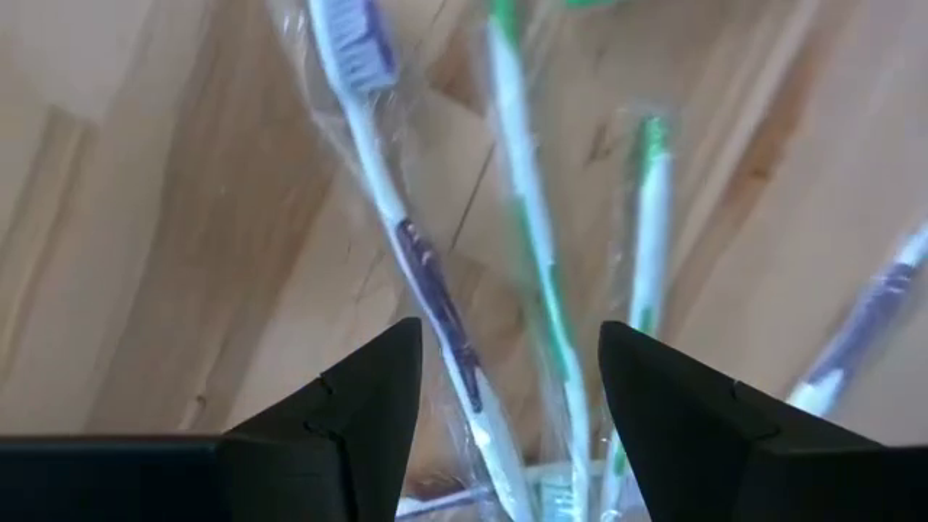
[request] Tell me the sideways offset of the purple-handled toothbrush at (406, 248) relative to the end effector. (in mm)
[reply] 28 mm to the left
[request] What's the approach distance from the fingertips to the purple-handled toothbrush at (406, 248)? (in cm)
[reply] 3.9 cm
